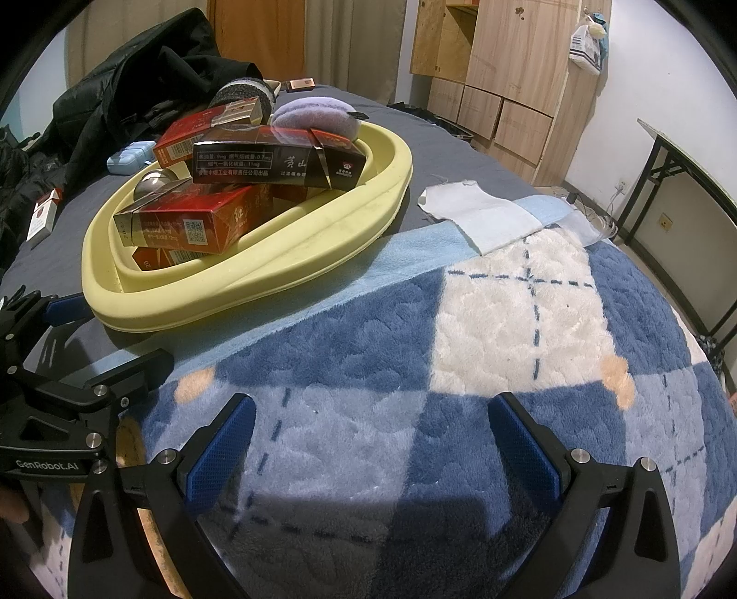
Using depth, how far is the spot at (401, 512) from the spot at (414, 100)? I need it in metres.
2.519 m
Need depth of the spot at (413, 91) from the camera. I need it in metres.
1.753 m
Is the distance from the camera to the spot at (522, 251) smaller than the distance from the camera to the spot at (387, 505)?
no
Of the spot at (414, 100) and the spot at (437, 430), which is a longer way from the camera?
the spot at (414, 100)
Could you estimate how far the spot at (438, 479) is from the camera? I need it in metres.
0.089 m
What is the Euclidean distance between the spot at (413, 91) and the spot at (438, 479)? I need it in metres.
2.521 m
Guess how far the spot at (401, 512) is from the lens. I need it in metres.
0.083 m
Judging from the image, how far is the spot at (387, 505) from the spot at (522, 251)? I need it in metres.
0.160 m
